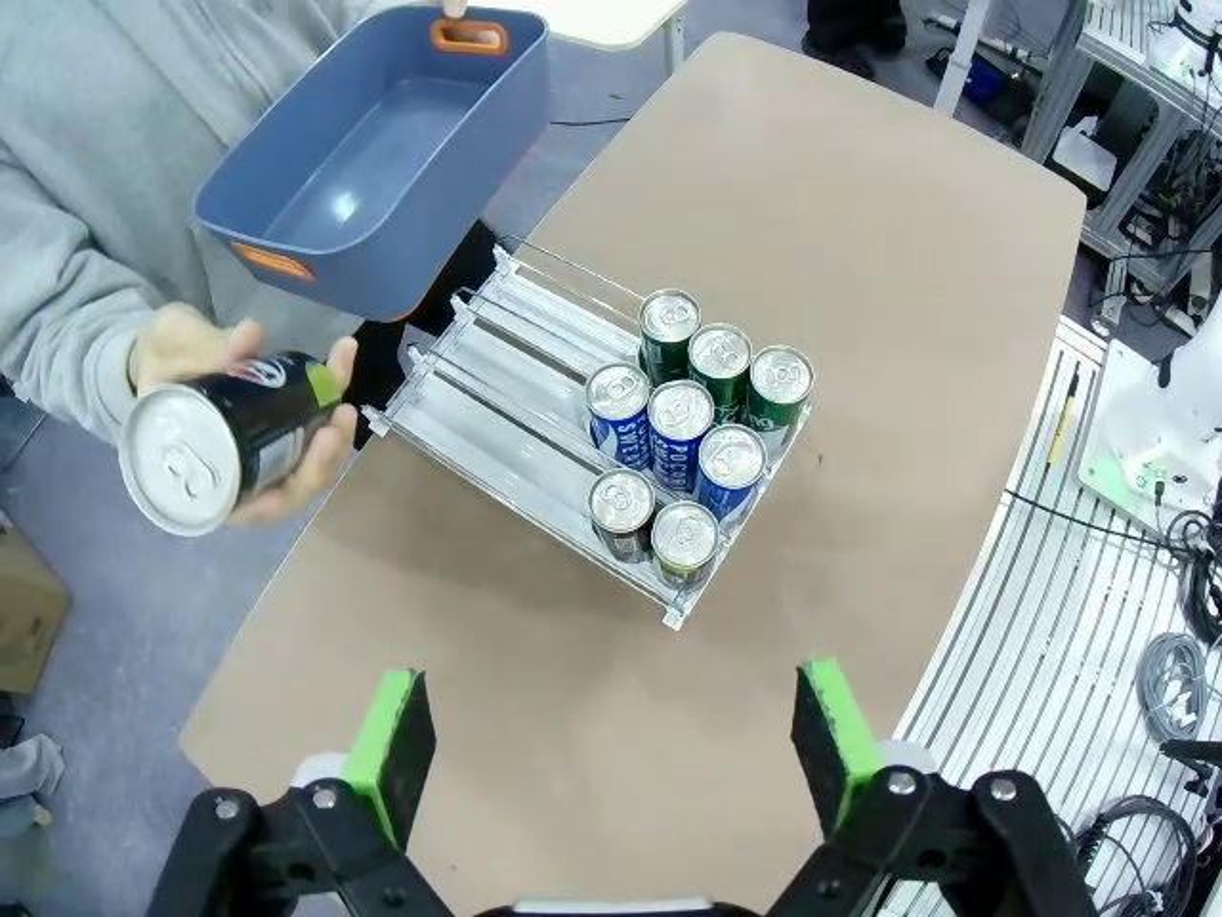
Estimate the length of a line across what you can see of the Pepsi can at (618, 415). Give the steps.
True size ≈ 4.3 cm
Edge pixels: (591, 417), (646, 415)
Apparent size = √((646 − 591)² + (417 − 415)²) = 55 px
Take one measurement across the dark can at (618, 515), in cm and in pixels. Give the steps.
True size ≈ 4.6 cm
Edge pixels: (590, 515), (652, 515)
Apparent size = 652 − 590 = 62 px
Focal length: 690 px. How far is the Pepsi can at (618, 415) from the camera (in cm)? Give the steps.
Distance from the camera = focal length × true size ÷ apparent size = 690 × 4.3 ÷ 55 = 53.9 cm
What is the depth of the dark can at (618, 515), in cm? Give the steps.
Distance from the camera = focal length × true size ÷ apparent size = 690 × 4.6 ÷ 62 = 51.2 cm
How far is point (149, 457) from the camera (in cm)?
24.7
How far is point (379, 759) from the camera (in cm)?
10.6
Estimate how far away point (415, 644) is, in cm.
62.0
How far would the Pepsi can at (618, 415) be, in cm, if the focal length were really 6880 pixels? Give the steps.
Distance from the camera = focal length × true size ÷ apparent size = 6880 × 4.3 ÷ 55 = 537.9 cm
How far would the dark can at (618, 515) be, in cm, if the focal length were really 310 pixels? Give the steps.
Distance from the camera = focal length × true size ÷ apparent size = 310 × 4.6 ÷ 62 = 23.0 cm
